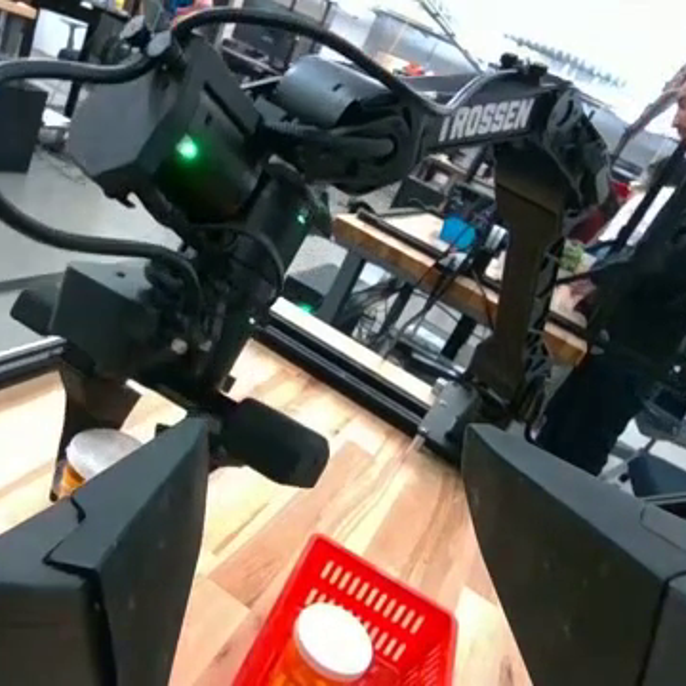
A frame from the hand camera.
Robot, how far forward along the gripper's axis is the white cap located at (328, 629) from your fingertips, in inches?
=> 7 in
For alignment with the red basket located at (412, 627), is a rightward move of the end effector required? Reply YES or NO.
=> YES
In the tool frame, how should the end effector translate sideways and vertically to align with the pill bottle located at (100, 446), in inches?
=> 4 in to the left, then 4 in down
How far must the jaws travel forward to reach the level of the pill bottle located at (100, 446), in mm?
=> 188 mm
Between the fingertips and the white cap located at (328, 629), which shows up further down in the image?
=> the white cap located at (328, 629)
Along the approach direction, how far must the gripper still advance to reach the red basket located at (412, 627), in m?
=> 0.23 m
